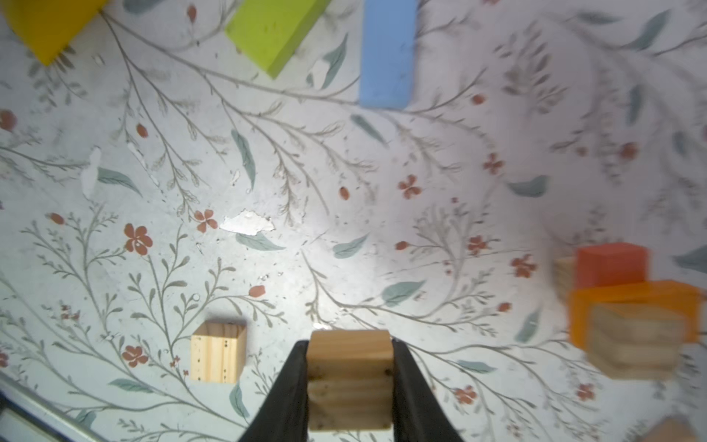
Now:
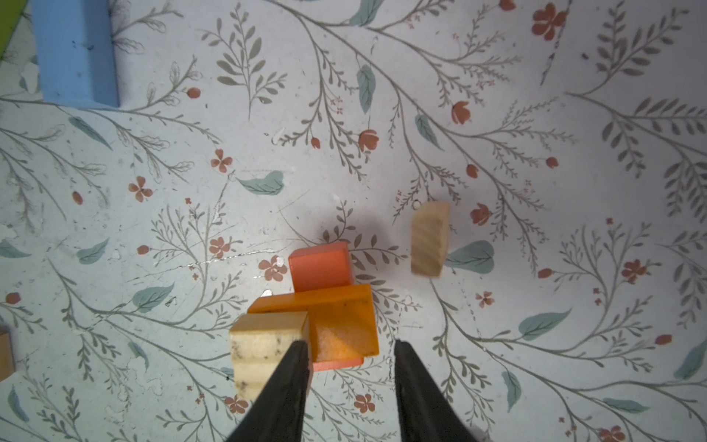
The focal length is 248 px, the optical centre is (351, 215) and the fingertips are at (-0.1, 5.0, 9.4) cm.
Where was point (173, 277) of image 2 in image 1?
[426, 273]
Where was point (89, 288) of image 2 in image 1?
[339, 282]
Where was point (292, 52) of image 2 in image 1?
[575, 69]
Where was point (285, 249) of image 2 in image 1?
[537, 248]
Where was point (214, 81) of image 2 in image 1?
[499, 90]
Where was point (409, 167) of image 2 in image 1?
[660, 177]
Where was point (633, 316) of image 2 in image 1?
out of view
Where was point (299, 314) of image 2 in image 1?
[654, 305]
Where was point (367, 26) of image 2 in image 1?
[645, 50]
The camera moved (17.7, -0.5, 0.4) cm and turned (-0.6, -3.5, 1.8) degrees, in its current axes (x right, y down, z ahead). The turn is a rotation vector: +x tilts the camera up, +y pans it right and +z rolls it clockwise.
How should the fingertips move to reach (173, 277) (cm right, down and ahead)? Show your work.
In image 1: (426, 273)
Lens distortion: small
Corrected for the turn = (426, 273) rotated by (0.6, 3.5, -1.8) degrees = (444, 269)
Disparity in x = 444 - 173 = 271 px
Pixels from centre = 444 - 351 = 93 px
Depth = (focal length * move right - pixels from centre * move ahead) / disparity = (248 * 17.7 - 93 * 0.4) / 271 = (4389.6 - 37.2) / 271 = 4352.4 / 271 = 16.1 cm
Right of the camera ~ -11.6 cm
Down from the camera ~ 3.8 cm
Offset = (right, down, depth) - fingertips = (-11.6, 3.8, 16.1) - (-0.1, 5.0, 9.4) = (-11.5, -1.2, 6.7) cm
Between the fingers? no
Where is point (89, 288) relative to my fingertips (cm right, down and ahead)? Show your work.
In image 1: (339, 282)
Lens distortion: small
Corrected for the turn = (339, 282) rotated by (0.6, 3.5, -1.8) degrees = (356, 279)
Disparity in x = 356 - 89 = 267 px
Pixels from centre = 356 - 351 = 5 px
Depth = (focal length * move right - pixels from centre * move ahead) / disparity = (248 * 17.7 - 5 * 0.4) / 267 = (4389.6 - 2) / 267 = 4387.6 / 267 = 16.4 cm
Right of the camera ~ -17.4 cm
Down from the camera ~ 4.6 cm
Offset = (right, down, depth) - fingertips = (-17.4, 4.6, 16.4) - (-0.1, 5.0, 9.4) = (-17.3, -0.4, 7.0) cm
Between the fingers? no
